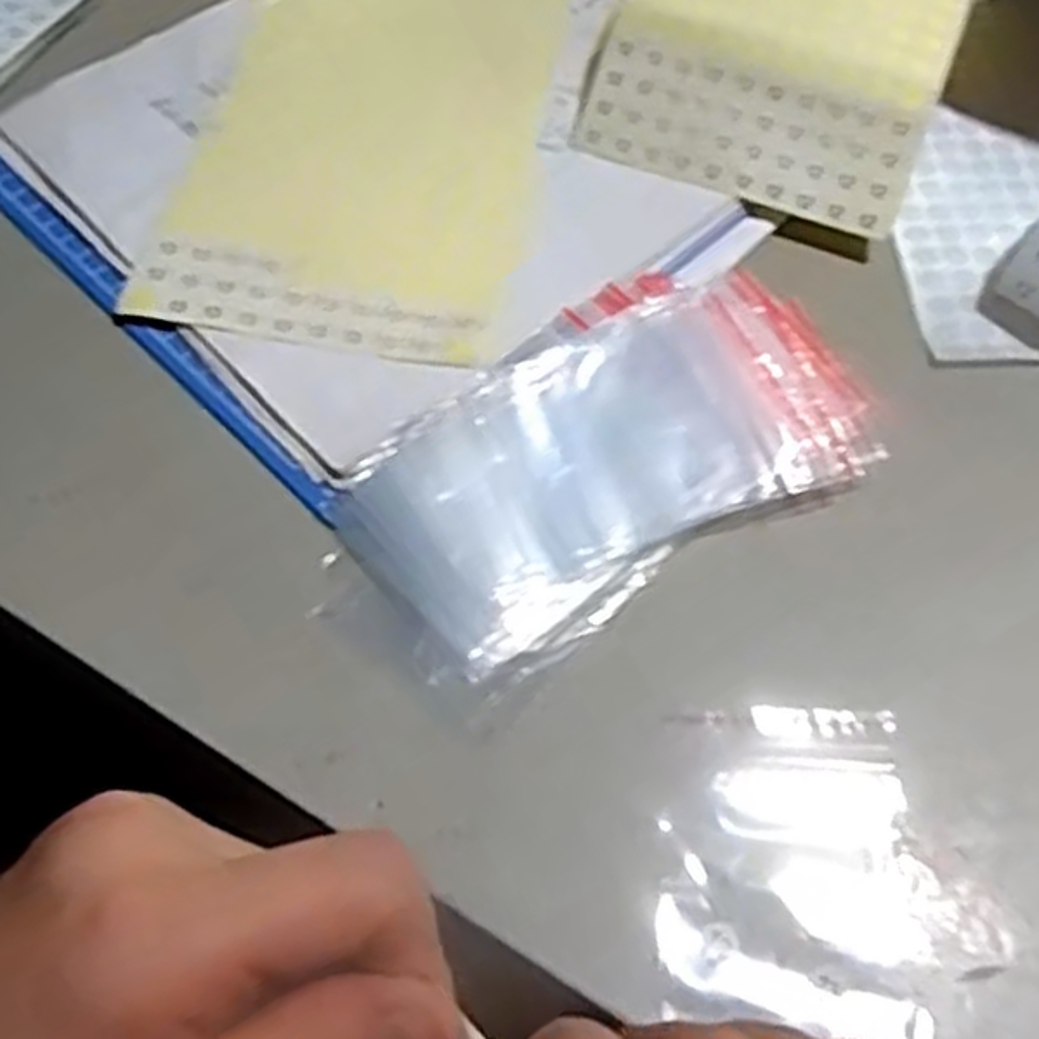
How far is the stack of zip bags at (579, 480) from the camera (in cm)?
37.1
